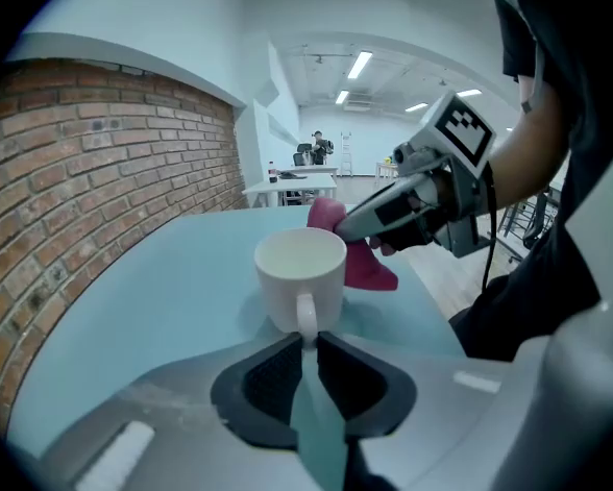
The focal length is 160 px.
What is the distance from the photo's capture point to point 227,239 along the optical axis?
1.196 ft

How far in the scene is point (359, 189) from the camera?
381.4cm

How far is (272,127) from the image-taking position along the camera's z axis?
6.430ft

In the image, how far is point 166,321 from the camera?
16.4 cm

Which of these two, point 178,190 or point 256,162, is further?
point 256,162

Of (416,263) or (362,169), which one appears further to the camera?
(362,169)

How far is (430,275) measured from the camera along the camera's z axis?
4.037ft

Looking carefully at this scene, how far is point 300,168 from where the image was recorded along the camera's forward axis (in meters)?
2.273

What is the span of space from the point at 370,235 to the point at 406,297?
0.385ft

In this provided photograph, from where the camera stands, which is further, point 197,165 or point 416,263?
point 416,263

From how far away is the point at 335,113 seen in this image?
3882 millimetres

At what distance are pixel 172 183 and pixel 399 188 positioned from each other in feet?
2.755

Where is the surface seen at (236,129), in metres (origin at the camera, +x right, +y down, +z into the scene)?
(-0.566, -0.952, 1.074)

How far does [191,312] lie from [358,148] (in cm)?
550.2

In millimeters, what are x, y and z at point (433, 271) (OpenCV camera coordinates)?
(1215, 236, 1272)

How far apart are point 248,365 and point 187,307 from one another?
20.2cm

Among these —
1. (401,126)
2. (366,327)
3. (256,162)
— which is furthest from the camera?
(401,126)

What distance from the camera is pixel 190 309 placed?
0.186 meters

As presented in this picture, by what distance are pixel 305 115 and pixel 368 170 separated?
2.543 metres

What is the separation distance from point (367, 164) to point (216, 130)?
4.888 m

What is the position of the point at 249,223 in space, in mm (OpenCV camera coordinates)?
(-164, -64, 440)

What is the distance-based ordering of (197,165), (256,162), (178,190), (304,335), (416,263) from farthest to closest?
(416,263)
(256,162)
(197,165)
(178,190)
(304,335)

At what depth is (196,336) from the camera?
0.494 feet
